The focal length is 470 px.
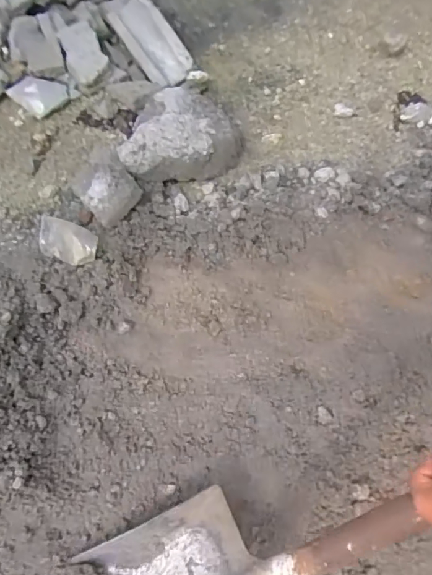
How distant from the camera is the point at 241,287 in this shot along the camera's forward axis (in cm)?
82.1

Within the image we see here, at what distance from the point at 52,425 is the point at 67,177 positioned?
456 mm

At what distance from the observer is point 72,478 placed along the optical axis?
66.1cm

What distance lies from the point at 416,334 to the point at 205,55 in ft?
2.457

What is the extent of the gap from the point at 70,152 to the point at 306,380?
620mm

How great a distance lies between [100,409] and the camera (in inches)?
28.25

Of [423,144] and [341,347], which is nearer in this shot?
[341,347]

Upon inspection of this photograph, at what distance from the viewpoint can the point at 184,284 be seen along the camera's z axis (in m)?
0.823

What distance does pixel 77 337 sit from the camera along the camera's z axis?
2.575ft

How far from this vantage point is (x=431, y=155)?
2.991 ft

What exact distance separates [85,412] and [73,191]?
0.392 meters

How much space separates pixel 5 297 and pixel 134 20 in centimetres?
64.3

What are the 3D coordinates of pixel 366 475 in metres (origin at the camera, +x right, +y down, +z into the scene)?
(0.223, 0.280, 0.687)

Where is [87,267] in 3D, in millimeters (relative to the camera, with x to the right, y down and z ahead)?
(-214, -34, 790)

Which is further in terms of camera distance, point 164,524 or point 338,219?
point 338,219

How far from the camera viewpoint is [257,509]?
26.21 inches

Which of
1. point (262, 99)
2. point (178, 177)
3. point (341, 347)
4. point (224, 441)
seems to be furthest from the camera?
point (262, 99)

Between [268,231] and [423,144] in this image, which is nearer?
[268,231]

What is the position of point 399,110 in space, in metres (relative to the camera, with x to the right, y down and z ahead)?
(0.387, -0.374, 0.967)

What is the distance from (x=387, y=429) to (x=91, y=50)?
91.4cm

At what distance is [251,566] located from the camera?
1.818 feet

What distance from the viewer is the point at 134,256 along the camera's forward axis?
82.3 centimetres

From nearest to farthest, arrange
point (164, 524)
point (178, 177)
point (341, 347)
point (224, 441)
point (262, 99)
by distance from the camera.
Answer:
point (164, 524), point (224, 441), point (341, 347), point (178, 177), point (262, 99)
